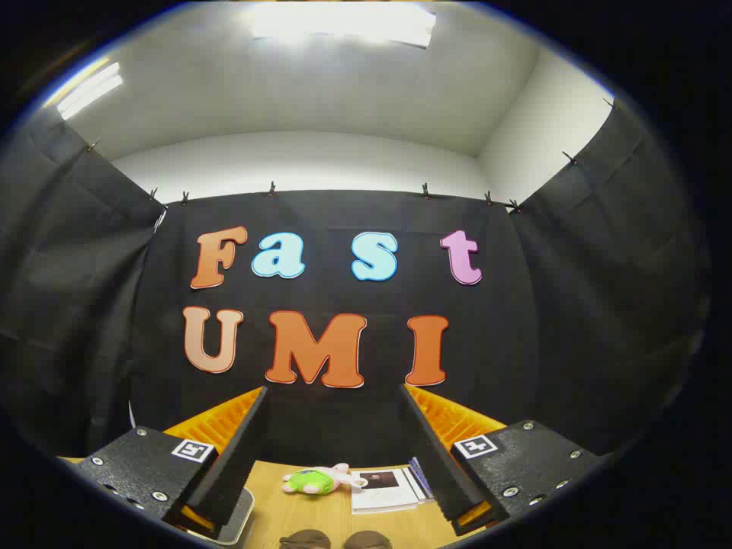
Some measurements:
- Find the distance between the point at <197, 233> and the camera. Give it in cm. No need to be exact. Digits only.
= 105
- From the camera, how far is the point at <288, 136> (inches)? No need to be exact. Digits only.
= 78
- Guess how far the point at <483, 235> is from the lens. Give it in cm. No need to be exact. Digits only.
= 113
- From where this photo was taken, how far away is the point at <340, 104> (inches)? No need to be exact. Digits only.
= 68
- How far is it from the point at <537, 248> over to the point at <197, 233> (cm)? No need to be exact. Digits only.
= 172
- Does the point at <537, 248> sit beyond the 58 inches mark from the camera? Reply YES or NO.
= NO.
